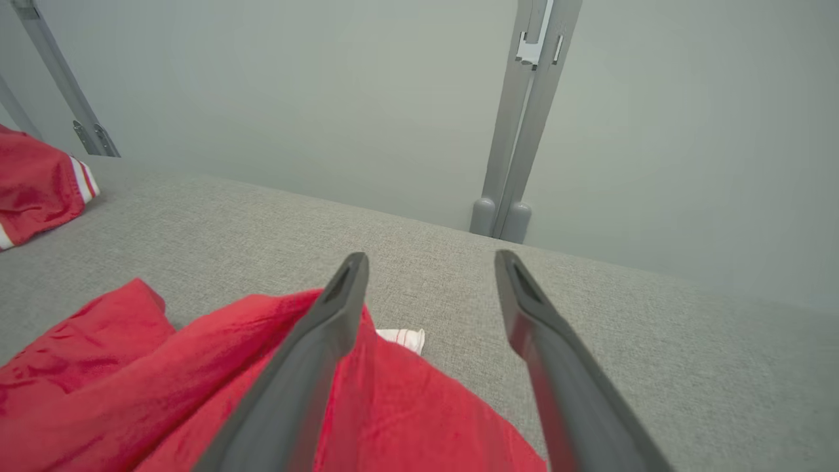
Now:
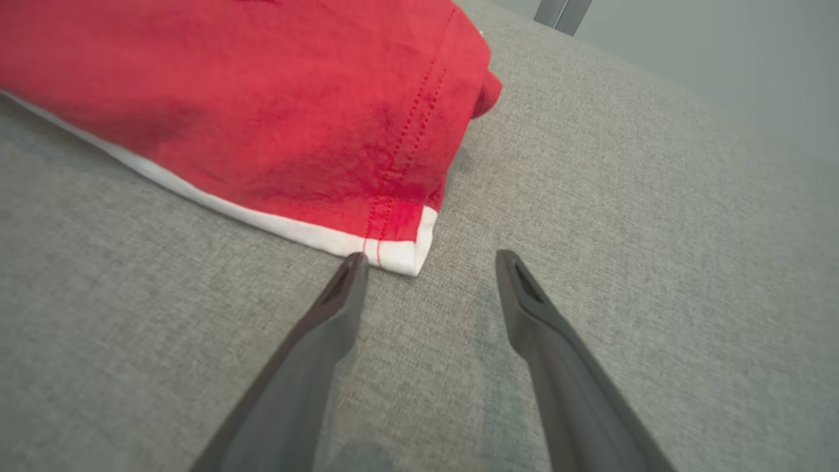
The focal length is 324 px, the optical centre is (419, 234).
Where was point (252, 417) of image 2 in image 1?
on the gripper
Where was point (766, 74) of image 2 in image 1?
[720, 196]
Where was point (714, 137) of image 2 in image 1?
[686, 389]
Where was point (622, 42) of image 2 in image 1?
[571, 191]
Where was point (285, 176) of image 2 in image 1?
out of view
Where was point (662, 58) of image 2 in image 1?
[614, 197]
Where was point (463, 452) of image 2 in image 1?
out of view
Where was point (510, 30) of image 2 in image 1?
[447, 298]
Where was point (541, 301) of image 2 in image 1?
on the gripper
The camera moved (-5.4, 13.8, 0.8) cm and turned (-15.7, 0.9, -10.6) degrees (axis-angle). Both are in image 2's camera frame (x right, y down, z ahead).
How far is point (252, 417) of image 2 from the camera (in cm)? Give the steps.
Match in image 1: it moves with the camera, so can't triangulate
Estimated depth ≈ 5.6 cm
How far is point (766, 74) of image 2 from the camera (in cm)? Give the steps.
Match in image 1: (720, 196)
Lens distortion: too large to triangulate
Estimated depth ≈ 45.6 cm
